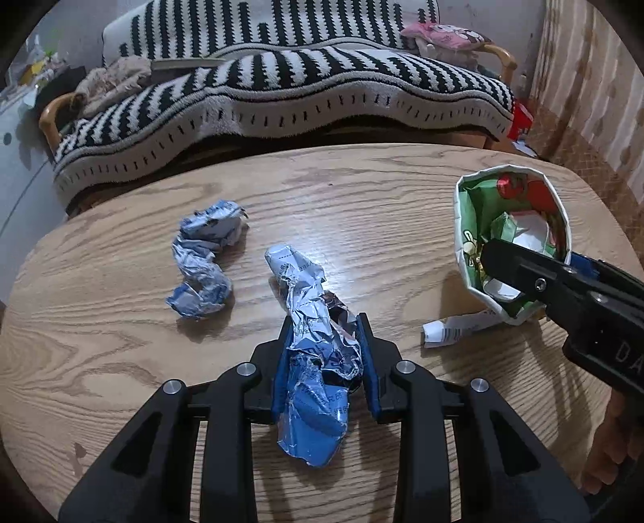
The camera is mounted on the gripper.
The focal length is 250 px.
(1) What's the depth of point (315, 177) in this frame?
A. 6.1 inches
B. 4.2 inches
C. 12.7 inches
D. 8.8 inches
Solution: D
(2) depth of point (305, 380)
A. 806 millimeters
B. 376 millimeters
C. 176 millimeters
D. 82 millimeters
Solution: D
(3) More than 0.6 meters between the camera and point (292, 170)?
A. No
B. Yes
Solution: A
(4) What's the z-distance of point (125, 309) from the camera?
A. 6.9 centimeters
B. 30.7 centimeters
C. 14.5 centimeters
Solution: C
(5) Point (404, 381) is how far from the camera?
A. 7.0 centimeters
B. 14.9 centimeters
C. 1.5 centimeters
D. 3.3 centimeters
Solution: A
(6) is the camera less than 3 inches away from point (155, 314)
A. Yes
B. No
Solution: B
